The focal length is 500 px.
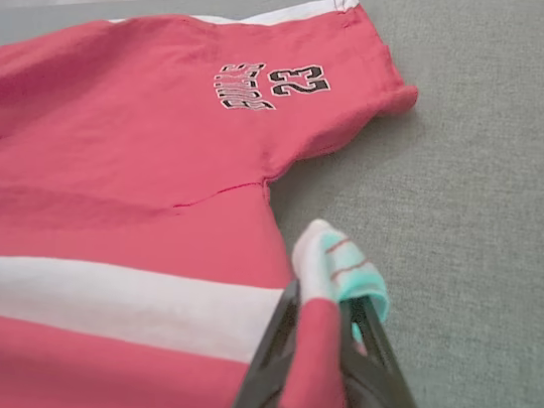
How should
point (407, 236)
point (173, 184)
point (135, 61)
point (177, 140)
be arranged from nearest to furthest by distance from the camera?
point (407, 236) → point (173, 184) → point (177, 140) → point (135, 61)

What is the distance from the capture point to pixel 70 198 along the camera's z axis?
0.228m

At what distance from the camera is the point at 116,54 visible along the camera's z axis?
1.044ft

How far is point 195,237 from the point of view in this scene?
0.200 meters

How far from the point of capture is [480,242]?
20.5cm

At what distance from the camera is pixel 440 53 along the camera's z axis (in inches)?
11.58

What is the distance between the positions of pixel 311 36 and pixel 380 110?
8.4cm

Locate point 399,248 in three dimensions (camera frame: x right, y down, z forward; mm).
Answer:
(56, 19, 212)

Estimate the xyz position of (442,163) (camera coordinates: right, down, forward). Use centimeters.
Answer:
(8.3, -2.0, 23.6)

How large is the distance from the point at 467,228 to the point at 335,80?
0.112 metres

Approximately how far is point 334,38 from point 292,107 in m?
0.069

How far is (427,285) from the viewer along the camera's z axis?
198 millimetres

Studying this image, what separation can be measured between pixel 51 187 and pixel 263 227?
0.331 feet

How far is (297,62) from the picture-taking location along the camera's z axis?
0.957ft

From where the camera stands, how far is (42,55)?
0.985ft

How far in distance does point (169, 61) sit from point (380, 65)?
124mm

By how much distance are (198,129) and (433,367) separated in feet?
0.537

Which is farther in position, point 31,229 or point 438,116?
point 438,116

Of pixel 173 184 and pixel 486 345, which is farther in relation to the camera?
pixel 173 184

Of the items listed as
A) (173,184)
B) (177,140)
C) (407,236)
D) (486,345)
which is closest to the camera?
(486,345)

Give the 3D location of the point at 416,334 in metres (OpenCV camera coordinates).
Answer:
(0.057, 0.051, 0.186)

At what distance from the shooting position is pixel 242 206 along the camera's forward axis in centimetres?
21.4

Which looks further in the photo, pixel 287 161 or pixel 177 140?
pixel 177 140
